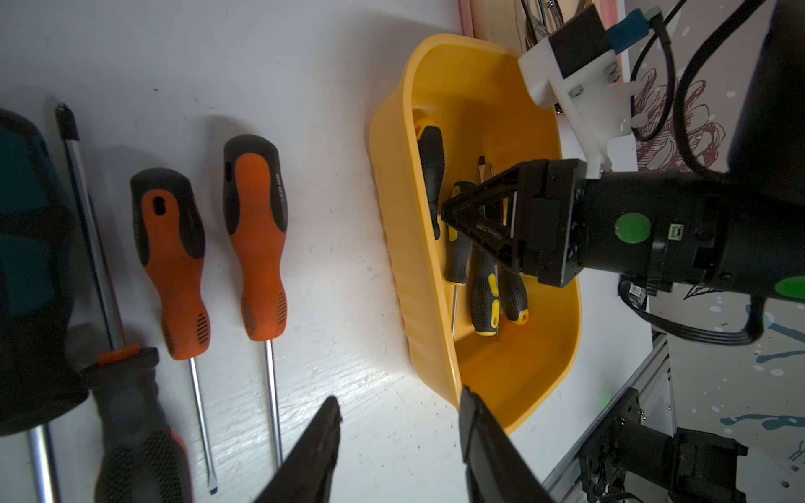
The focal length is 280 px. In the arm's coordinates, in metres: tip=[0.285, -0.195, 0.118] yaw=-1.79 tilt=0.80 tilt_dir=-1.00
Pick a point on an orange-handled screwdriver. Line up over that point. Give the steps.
Orange-handled screwdriver: at (255, 205)
Where the gripper would land: (304, 341)
Offset right in the picture ~ -0.035 m
Offset up in the picture ~ 0.072 m
Picture right, in the arm's axes = (cos(yaw), sin(yaw)) = (cos(-1.79), sin(-1.79)) = (-0.217, -0.976)
Picture up, in the arm's axes = (-sin(yaw), cos(yaw)) = (0.976, -0.217)
Move = offset right * picture right + offset up * picture up = -0.035 * (-0.217, -0.976) + 0.072 * (0.976, -0.217) = (0.078, 0.019) m
Goal = tip + move = (0.285, -0.195) + (0.078, 0.019) = (0.363, -0.176) m
Distance to move = sqrt(0.078**2 + 0.019**2) = 0.080 m
Lined up already (within 0.02 m)? 0.080 >= 0.02, so no
